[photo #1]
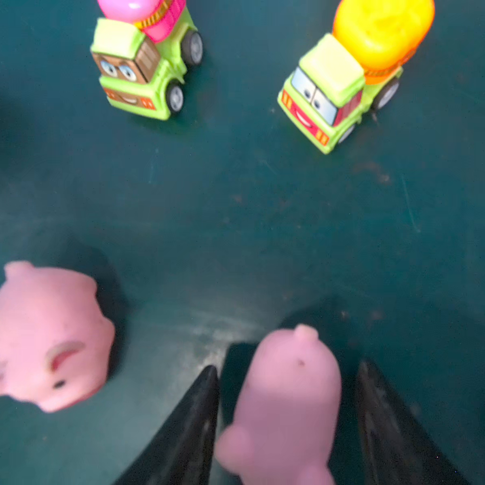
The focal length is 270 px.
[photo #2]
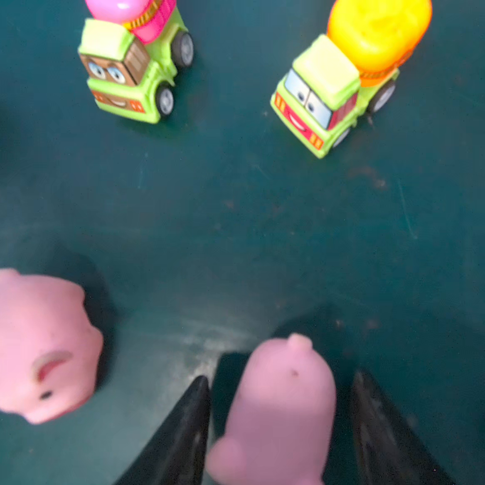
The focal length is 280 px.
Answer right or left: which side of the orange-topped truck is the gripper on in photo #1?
Left.
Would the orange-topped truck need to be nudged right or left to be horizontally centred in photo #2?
Left.
